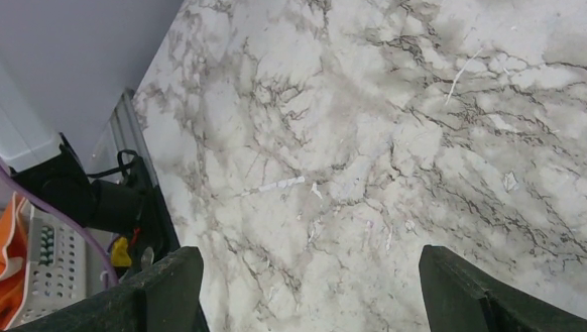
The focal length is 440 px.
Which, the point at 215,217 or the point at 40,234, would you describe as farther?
the point at 40,234

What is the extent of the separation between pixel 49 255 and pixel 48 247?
0.014 metres

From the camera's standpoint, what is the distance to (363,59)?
356 millimetres

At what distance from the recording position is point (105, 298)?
0.321 ft

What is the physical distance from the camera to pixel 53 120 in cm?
78.3

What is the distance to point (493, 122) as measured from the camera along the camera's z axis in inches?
9.91

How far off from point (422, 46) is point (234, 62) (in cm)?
26.4

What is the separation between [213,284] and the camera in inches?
16.76

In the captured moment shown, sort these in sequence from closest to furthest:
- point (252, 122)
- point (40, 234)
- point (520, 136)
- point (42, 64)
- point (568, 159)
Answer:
point (568, 159)
point (520, 136)
point (252, 122)
point (40, 234)
point (42, 64)

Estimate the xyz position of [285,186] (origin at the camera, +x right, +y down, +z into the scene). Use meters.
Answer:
(-0.006, 0.018, 0.384)

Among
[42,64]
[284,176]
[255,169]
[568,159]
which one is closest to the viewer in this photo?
[568,159]

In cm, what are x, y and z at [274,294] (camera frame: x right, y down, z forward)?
(-1.5, 10.5, 35.4)

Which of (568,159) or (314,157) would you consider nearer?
(568,159)

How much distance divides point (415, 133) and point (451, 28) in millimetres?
76

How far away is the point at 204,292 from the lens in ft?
1.424

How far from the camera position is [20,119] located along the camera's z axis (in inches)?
18.54

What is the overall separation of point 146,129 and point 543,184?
57.5cm

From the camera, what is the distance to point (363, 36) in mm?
363

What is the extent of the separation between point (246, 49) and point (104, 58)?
35.6cm

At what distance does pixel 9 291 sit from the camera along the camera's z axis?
683mm

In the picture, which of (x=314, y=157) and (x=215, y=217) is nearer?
(x=314, y=157)

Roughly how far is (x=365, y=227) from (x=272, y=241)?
10.3 cm

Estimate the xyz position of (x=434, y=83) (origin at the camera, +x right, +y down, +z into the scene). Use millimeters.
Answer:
(96, -56, 295)
